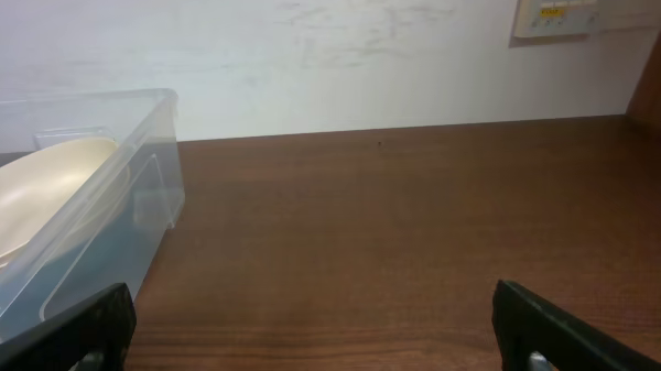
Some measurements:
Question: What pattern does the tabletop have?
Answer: Dark brown wood grain

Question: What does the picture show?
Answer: A mostly empty brown table against a pale wall, with a clear bin holding a cream-coloured dish on the left and two dark gripper fingers at the bottom.

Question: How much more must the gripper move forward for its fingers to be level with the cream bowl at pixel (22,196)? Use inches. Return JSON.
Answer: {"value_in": 11.2}

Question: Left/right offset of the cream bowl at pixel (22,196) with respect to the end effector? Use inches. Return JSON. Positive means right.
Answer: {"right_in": -12.9}

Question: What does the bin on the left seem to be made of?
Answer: It seems to be made of clear plastic.

